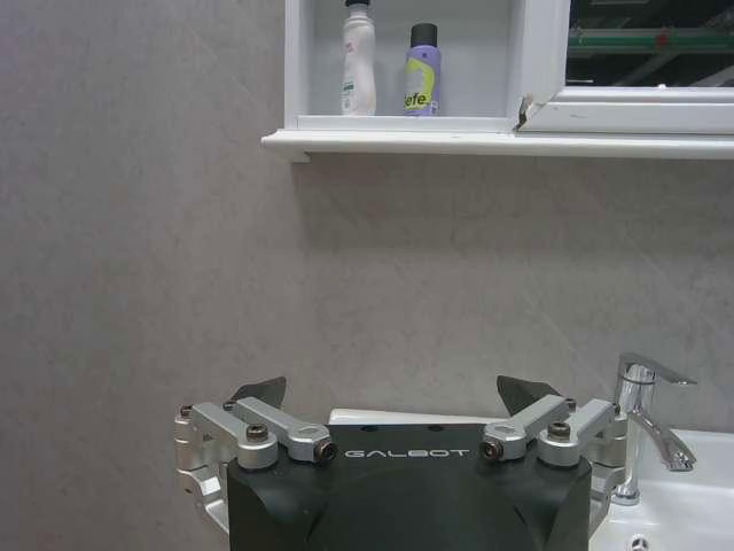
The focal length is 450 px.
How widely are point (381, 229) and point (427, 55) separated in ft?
0.74

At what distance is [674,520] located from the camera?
1.747ft

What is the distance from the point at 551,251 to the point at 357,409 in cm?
35.4

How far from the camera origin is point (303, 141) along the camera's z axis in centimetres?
50.3

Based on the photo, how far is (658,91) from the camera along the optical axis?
0.48m

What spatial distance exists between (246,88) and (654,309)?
640mm

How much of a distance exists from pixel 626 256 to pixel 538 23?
1.044 ft

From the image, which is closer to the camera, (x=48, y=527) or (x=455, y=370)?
(x=455, y=370)

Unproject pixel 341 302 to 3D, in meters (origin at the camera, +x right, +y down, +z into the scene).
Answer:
(-0.039, 0.030, 0.652)

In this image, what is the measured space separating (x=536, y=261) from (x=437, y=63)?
0.942 feet

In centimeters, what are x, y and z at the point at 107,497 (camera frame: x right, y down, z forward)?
(-42.5, 35.2, 73.1)

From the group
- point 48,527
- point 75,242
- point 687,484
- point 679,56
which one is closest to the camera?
point 679,56

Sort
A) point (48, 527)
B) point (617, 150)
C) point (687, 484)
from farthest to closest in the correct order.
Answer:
1. point (48, 527)
2. point (687, 484)
3. point (617, 150)

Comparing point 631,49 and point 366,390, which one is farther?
point 366,390

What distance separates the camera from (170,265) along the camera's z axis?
0.67m

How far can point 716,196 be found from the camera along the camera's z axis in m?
0.58

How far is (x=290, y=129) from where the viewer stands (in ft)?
1.74

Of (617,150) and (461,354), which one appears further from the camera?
(461,354)

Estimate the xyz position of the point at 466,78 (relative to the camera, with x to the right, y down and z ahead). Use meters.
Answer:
(0.135, -0.278, 0.616)

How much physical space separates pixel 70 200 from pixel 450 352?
0.61 meters

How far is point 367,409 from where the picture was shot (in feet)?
2.19

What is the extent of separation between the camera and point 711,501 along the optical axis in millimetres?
568

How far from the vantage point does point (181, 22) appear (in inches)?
24.69
